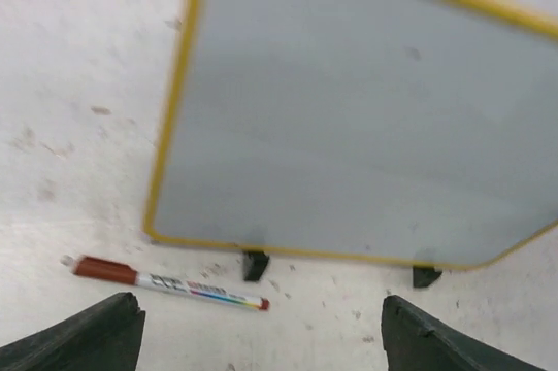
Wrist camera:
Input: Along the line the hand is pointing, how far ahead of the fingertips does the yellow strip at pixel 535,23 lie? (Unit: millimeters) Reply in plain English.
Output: The approach-axis offset between the TCP and the yellow strip at pixel 535,23 is 108mm.
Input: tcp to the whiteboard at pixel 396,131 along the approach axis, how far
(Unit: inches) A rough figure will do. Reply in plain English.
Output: Depth-wise, along the approach, the whiteboard at pixel 396,131 lies in front of the fingers by 5in.
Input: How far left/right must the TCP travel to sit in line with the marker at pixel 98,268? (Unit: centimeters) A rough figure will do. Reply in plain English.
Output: The left/right gap between the gripper fingers and the marker at pixel 98,268 measures 12cm left.
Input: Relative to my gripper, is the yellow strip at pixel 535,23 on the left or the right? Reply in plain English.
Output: Relative to the end effector, the yellow strip at pixel 535,23 falls on the right.
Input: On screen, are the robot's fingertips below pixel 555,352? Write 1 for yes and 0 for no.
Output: 0.
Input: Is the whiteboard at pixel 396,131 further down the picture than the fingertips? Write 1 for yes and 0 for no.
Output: 0.
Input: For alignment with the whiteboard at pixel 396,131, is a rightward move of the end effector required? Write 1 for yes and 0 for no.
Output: 1
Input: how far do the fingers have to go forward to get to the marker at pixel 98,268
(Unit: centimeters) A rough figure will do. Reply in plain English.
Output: Looking down the gripper's axis, the fingertips are behind the marker at pixel 98,268 by 10cm.
